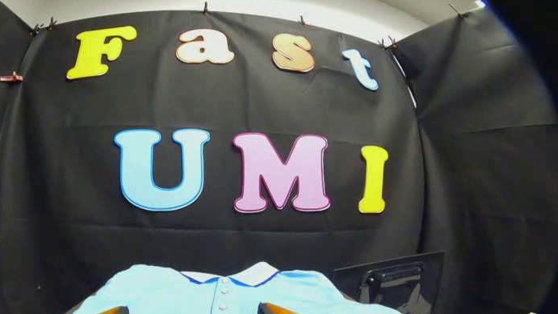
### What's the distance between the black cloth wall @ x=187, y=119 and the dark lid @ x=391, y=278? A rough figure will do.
83 centimeters

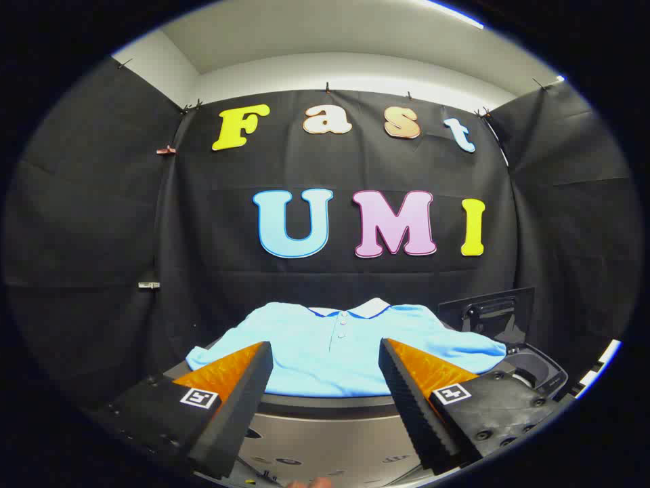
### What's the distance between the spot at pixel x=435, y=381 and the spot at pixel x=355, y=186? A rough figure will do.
88 centimeters

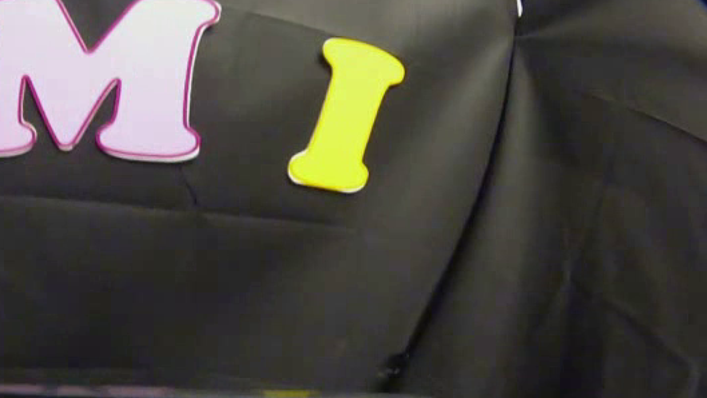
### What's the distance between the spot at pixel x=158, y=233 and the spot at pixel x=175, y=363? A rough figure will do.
29 centimeters

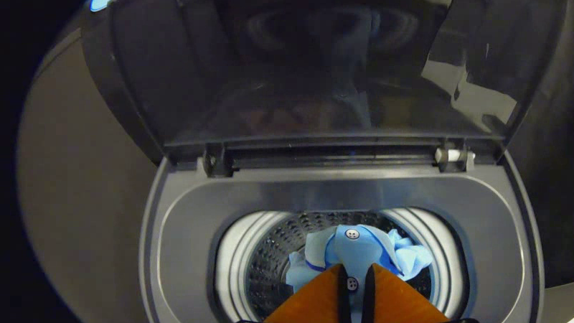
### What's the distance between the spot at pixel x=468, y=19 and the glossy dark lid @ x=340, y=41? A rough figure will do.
11 centimeters

